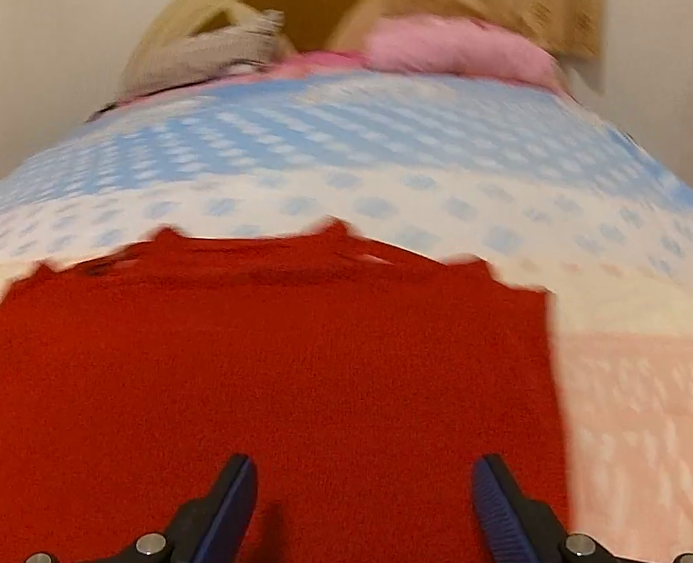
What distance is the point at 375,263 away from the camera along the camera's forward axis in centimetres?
27.6

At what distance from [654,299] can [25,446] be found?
40.5 cm

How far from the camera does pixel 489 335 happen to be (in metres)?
0.209

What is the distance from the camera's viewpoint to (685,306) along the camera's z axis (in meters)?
0.238

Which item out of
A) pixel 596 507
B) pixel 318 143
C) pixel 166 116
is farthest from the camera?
pixel 166 116

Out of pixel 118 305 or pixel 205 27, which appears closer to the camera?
pixel 118 305

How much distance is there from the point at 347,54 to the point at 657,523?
1.596 meters

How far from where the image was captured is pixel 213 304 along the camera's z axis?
250 millimetres

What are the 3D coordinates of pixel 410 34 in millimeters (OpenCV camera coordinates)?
(172, -726, 1052)

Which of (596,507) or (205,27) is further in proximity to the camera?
(205,27)

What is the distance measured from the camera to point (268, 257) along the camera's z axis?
0.972 ft

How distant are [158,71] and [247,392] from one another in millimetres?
1568

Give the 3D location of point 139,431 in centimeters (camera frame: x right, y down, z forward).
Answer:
(-9.4, 6.4, 16.3)

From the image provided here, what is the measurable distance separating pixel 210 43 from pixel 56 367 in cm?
149.9

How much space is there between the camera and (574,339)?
8.65 inches

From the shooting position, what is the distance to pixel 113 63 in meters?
1.591

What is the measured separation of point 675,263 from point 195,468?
39.1 centimetres

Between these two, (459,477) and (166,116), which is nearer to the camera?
(459,477)

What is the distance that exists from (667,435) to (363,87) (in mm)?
860

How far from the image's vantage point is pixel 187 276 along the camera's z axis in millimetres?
281

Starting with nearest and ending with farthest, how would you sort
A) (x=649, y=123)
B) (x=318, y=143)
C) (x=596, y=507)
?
(x=596, y=507)
(x=318, y=143)
(x=649, y=123)

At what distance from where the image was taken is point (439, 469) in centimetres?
14.4

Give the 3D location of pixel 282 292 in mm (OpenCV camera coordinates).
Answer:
(-40, 7, 259)
